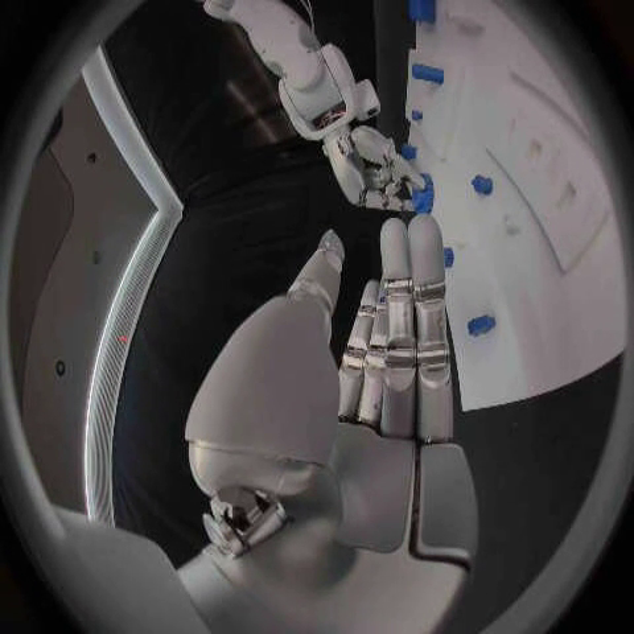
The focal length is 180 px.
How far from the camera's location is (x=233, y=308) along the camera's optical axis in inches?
32.68

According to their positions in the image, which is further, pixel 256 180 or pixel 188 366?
pixel 256 180

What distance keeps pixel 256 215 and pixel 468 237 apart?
113.7 centimetres

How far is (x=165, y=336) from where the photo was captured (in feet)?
2.596

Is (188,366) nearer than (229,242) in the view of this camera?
Yes

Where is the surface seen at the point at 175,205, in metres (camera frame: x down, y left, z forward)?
(-0.700, 1.144, 1.041)

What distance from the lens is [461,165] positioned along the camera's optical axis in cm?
14.0

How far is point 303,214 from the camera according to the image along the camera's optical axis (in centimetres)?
97.4

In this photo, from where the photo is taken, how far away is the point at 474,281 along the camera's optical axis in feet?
0.478

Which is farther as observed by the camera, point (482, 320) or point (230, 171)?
point (230, 171)

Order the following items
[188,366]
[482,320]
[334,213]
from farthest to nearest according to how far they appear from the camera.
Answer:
[334,213] → [188,366] → [482,320]

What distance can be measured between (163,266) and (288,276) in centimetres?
101.8

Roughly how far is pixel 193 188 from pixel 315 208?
1119mm

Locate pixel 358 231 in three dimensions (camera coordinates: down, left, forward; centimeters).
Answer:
(-34.6, -19.2, 87.2)

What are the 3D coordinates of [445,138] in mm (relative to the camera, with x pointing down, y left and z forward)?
(-179, -156, 151)

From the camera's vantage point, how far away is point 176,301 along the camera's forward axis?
0.876 meters

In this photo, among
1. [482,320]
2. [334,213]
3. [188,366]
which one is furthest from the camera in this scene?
[334,213]

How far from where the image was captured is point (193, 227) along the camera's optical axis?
3.641 feet

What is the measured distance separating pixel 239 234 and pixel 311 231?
45.5 cm

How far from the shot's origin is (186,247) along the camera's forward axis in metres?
1.037

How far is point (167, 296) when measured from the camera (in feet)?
2.929

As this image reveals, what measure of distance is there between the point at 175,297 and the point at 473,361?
1.286 meters

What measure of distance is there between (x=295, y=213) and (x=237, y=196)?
1.825 feet
